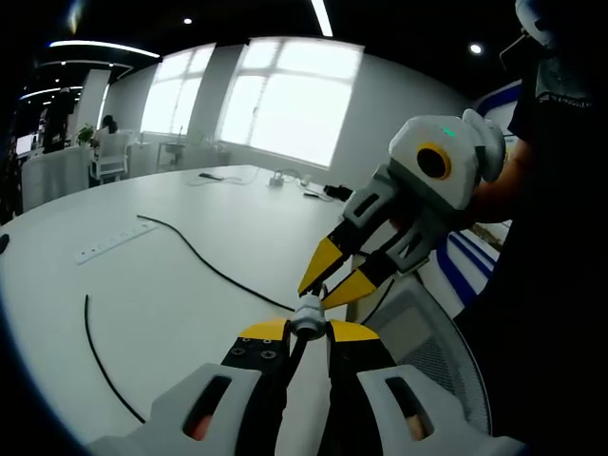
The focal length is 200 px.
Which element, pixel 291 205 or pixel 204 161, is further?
pixel 204 161

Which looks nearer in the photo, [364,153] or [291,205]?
[291,205]

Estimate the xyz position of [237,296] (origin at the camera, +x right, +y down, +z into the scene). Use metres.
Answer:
(-0.141, 0.132, 0.371)

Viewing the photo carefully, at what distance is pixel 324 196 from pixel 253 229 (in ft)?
3.085

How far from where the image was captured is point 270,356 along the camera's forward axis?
71 millimetres

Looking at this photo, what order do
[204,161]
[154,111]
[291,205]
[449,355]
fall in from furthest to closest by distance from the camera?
[154,111] → [204,161] → [291,205] → [449,355]

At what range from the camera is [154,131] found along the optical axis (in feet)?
9.414

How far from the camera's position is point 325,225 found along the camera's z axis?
0.906 metres

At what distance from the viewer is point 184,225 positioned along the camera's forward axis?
1.800ft

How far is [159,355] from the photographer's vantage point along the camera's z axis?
19.1 cm

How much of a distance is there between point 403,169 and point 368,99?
239.9 cm

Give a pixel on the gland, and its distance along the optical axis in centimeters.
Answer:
(306, 313), 11.5 centimeters

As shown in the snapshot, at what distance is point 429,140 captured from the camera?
4.08 inches

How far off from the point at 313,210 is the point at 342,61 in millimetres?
2194

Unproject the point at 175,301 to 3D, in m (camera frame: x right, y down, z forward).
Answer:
(-0.244, 0.131, 0.298)

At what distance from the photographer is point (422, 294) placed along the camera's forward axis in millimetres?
275

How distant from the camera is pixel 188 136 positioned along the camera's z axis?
2.729m

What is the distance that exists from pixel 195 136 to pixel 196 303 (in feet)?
10.981
